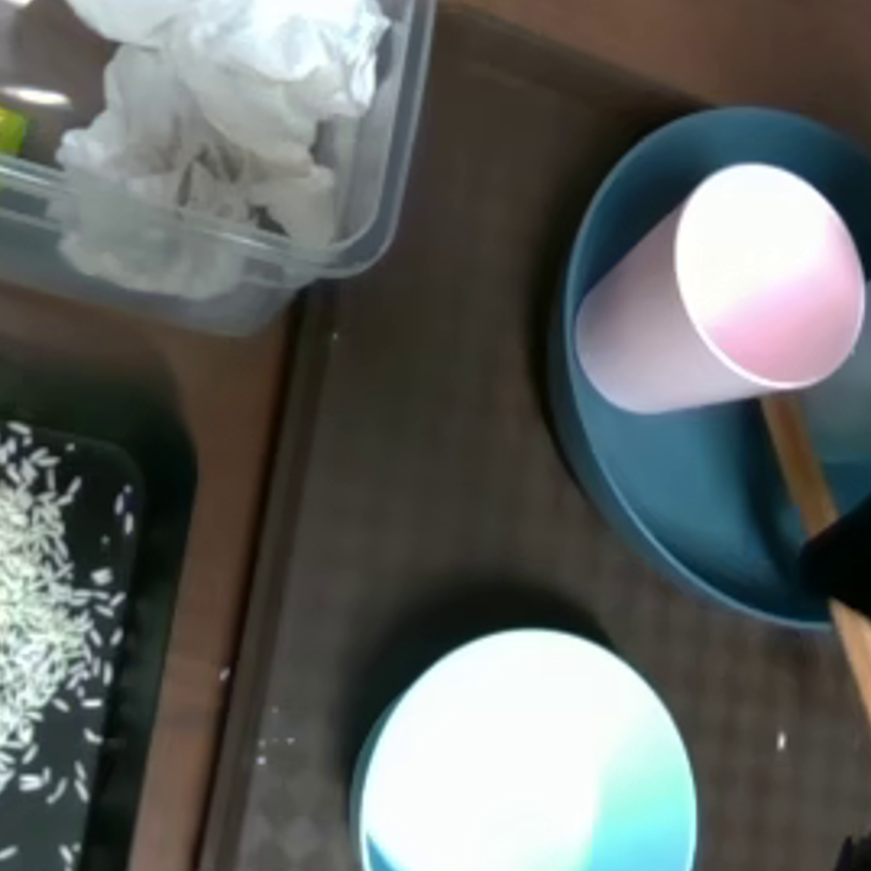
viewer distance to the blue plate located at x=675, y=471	42 cm
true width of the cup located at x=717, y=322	9 cm
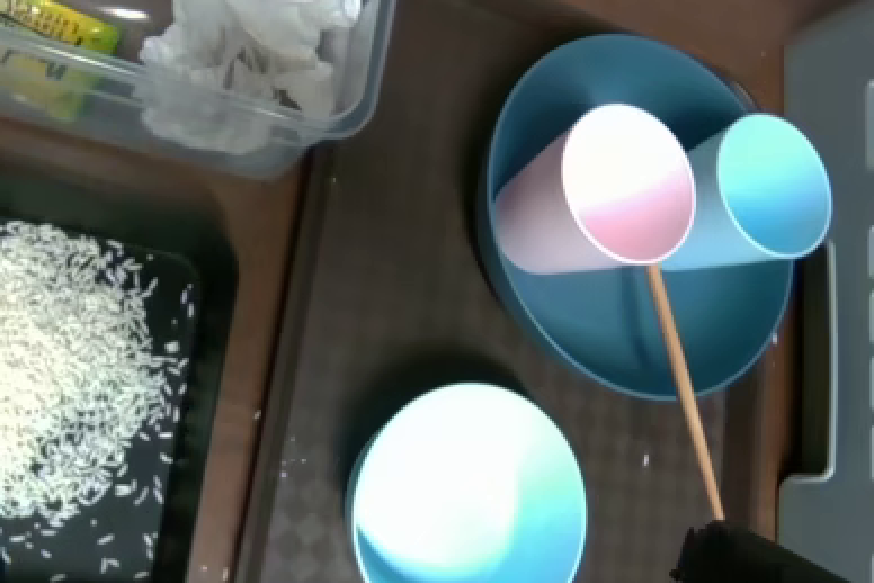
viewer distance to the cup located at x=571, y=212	33 cm
